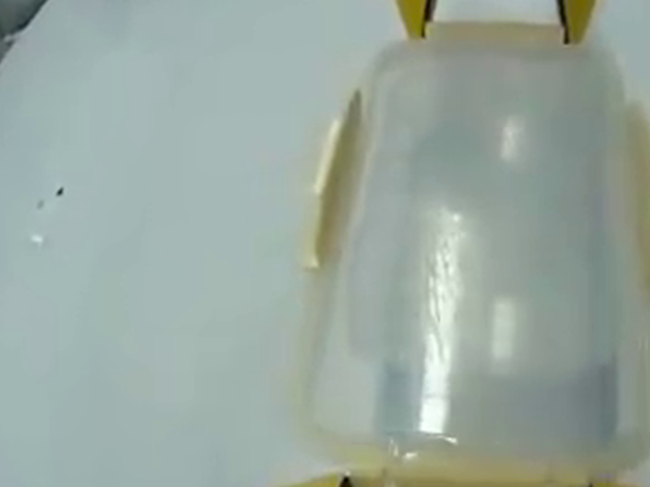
<question>Which of pixel column 282, row 94 and pixel column 622, row 405 is at the greater distance from the camera?</question>
<answer>pixel column 282, row 94</answer>
<question>How far away from the viewer does pixel column 528, row 65 sit, in metres?</question>
<answer>0.232</answer>
<question>Depth estimate for pixel column 443, row 251, please. Use metres.</question>
<answer>0.209</answer>
<question>Give me the range from the camera to pixel column 295, row 275. Use metres.</question>
<answer>0.279</answer>
<question>I need the actual distance from pixel column 295, row 275 to pixel column 295, row 304, not the on-screen one. Use metres.</question>
<answer>0.018</answer>
<question>How far is pixel column 293, row 356 from me, looking through this camera, in metres?</question>
<answer>0.257</answer>
